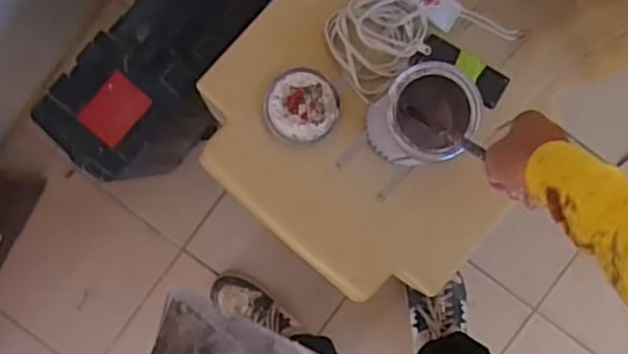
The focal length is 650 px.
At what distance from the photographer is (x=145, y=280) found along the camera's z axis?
1288mm

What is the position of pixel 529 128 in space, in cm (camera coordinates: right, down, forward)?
(19.2, -4.3, 58.2)

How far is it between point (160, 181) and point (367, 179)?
1.929 feet

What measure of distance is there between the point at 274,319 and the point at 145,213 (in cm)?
32.7

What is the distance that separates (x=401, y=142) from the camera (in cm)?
71.2

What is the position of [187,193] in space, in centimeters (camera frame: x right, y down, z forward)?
(-25.0, 3.2, 128.7)

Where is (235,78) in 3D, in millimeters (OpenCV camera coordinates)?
(-98, -123, 817)

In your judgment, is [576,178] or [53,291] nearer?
[576,178]

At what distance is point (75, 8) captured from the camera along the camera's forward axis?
1.264 metres

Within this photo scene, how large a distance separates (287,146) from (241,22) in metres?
0.193

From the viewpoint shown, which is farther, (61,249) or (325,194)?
(61,249)

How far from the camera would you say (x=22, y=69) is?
1219 mm

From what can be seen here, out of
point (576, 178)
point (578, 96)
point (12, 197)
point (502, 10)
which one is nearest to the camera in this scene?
point (576, 178)

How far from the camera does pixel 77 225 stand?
128.2cm

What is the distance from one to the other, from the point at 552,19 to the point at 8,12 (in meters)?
0.921

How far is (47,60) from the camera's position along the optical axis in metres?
1.256

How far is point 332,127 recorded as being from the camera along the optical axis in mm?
826

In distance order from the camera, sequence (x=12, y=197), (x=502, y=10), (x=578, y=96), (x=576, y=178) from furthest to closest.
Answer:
(x=578, y=96) → (x=12, y=197) → (x=502, y=10) → (x=576, y=178)

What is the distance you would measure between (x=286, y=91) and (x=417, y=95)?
0.533 feet

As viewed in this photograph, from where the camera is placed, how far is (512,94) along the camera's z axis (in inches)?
33.85

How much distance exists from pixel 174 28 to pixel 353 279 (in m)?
0.401

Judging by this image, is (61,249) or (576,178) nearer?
(576,178)

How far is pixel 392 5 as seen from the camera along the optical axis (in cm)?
81.6
